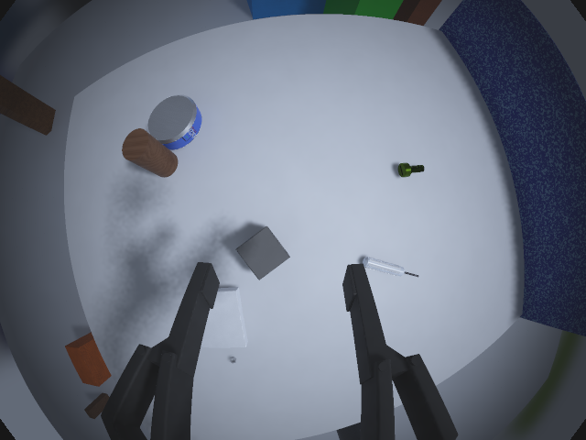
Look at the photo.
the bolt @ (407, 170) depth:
11.7 inches
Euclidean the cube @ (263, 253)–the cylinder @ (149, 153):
7.3 inches
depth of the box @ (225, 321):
10.6 inches
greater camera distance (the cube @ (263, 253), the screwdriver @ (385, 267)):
The screwdriver
